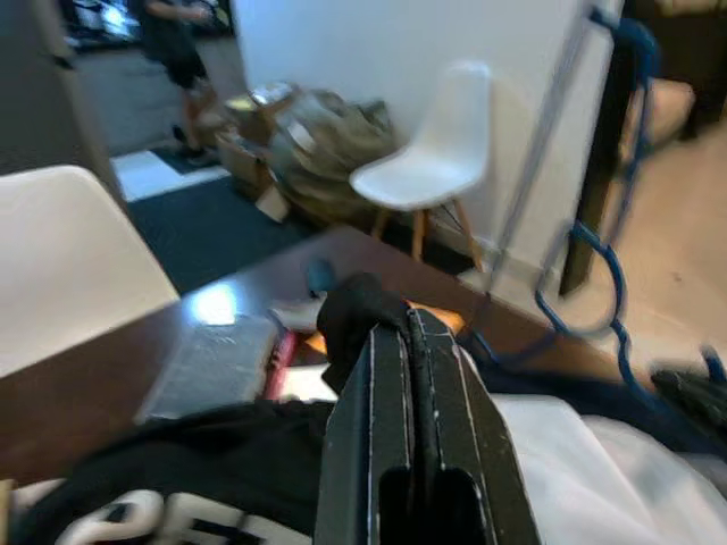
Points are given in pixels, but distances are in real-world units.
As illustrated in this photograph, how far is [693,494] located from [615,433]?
0.202 ft

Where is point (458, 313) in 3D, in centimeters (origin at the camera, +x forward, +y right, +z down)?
(56.1, 11.1, 4.9)

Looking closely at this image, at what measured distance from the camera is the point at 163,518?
0.744 feet

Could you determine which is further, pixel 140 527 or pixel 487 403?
pixel 140 527

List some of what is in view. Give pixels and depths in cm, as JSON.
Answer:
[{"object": "black cloth", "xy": [351, 317], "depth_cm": 11.1}]

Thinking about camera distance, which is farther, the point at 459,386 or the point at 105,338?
the point at 105,338

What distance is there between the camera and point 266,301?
62.1 cm

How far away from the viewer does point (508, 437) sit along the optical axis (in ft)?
0.23

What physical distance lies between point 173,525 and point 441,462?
0.706 ft

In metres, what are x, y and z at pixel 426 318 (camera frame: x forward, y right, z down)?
(0.101, 0.013, 0.010)

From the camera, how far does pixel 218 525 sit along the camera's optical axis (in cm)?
22.9

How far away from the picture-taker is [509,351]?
19.59 inches

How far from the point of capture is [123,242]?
1003 millimetres

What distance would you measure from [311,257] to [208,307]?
0.17 meters

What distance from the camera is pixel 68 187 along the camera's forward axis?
3.263 ft

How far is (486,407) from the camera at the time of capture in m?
0.08

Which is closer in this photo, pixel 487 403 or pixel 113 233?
pixel 487 403

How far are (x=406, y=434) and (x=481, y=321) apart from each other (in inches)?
19.55
